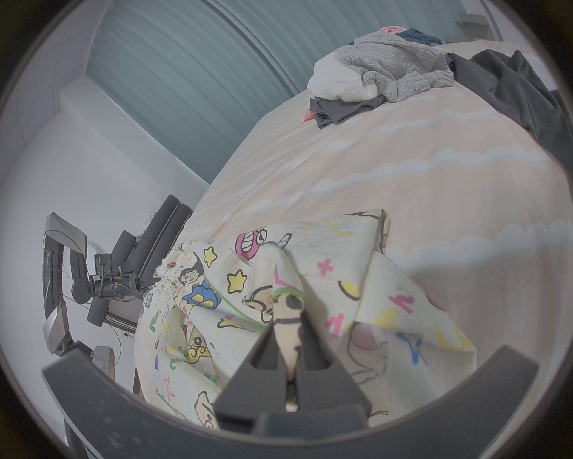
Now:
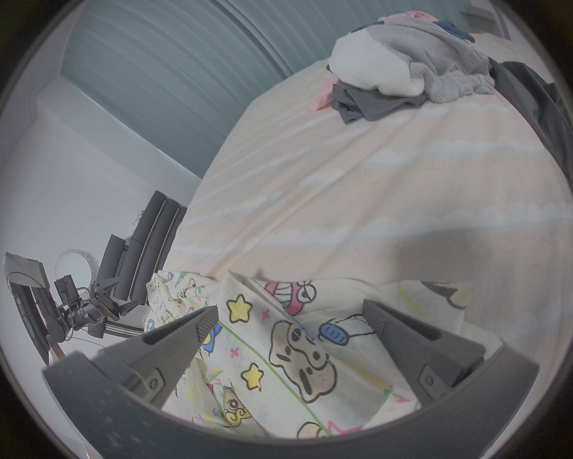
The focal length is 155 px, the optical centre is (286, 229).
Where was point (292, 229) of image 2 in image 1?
[266, 199]
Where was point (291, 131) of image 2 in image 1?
[283, 138]
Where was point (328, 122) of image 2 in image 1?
[309, 129]
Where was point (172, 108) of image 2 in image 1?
[189, 119]
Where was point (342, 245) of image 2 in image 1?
[294, 201]
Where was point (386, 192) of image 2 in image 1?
[330, 166]
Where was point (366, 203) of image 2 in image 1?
[315, 174]
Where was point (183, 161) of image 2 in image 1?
[197, 169]
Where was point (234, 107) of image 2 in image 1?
[246, 121]
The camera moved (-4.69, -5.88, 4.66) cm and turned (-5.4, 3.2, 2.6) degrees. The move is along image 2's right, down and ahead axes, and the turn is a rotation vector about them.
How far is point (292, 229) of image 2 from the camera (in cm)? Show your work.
Same point in image 1: (266, 199)
Lens distortion: small
Without the rotation = (266, 199) rotated by (5.4, -3.2, -2.6) degrees = (255, 184)
Disparity in y = 184 - 229 = -45 px
Pixels from centre = 184 - 229 = -45 px
Depth = (focal length * move down - pixels from centre * move ahead) / disparity = (155 * (-5.88) - (-45) * 4.66) / (-45) = (-911.4 - (-209.7)) / (-45) = -701.7 / (-45) = 15.6 cm
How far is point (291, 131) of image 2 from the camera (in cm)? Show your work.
Same point in image 1: (283, 138)
Lens distortion: too large to triangulate
Depth by eye ≈ 27.0 cm
